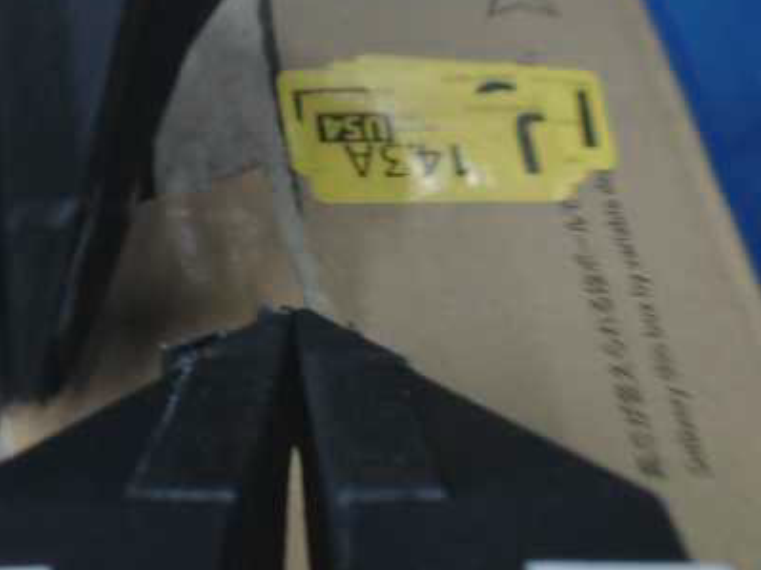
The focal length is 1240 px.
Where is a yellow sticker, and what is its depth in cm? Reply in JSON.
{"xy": [386, 130], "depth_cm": 22.3}
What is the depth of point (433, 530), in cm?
9.3
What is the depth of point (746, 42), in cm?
39.0
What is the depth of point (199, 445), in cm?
11.2
